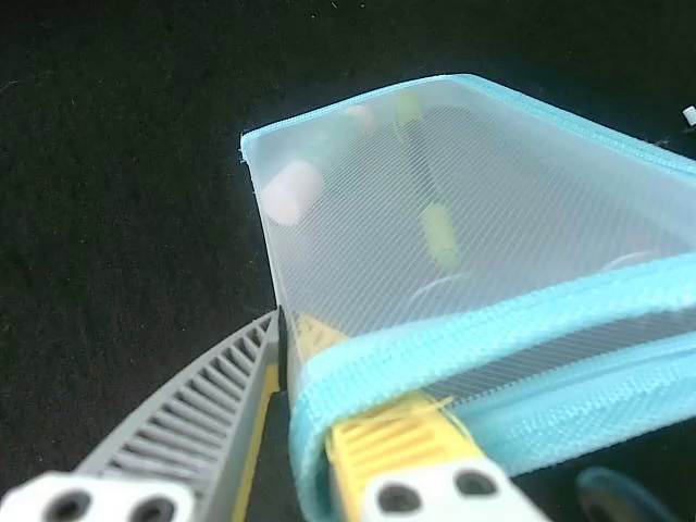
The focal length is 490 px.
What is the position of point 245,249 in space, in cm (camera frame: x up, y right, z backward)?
(0.3, -5.0, -27.2)

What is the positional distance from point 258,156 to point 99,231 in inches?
3.91

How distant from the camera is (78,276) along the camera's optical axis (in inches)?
10.97

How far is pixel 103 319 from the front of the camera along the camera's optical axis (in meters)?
0.28

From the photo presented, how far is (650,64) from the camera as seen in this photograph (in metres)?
0.27

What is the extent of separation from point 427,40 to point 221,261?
6.57 inches

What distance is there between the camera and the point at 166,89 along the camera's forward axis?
0.928 ft

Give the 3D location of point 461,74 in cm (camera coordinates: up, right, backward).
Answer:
(9.8, 6.8, -27.1)

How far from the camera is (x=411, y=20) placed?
0.905 feet

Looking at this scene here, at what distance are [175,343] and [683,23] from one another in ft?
1.07

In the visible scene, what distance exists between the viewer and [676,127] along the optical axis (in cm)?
26.3

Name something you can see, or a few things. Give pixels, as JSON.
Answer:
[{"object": "green marker", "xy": [435, 234]}]

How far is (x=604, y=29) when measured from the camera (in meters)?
0.27

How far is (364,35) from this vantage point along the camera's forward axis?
0.910ft

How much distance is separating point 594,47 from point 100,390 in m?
0.33
